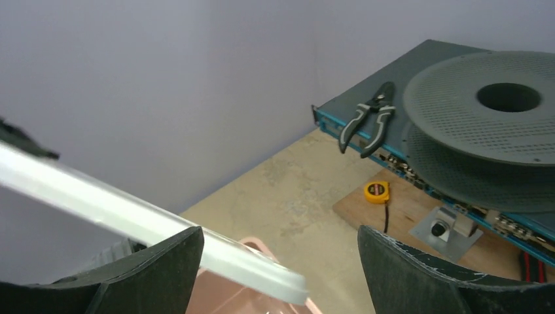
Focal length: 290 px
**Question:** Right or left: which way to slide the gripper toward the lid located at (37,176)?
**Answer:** left

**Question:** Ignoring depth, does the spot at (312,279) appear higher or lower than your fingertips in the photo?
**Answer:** lower

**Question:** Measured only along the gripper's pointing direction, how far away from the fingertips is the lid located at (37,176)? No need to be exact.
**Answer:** ~2 inches

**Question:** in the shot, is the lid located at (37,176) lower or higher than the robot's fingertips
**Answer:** higher

